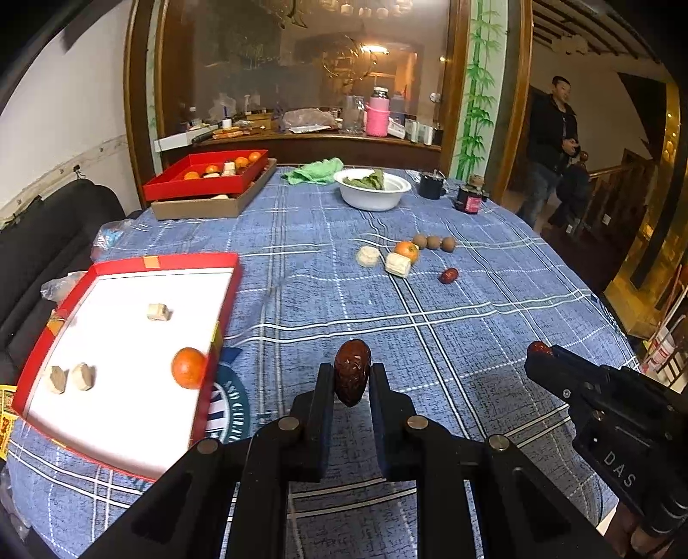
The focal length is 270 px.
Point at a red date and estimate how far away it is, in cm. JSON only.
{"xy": [351, 372], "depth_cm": 11.6}
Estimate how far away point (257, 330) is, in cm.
23.9
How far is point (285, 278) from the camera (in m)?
0.30
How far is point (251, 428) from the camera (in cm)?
17.9
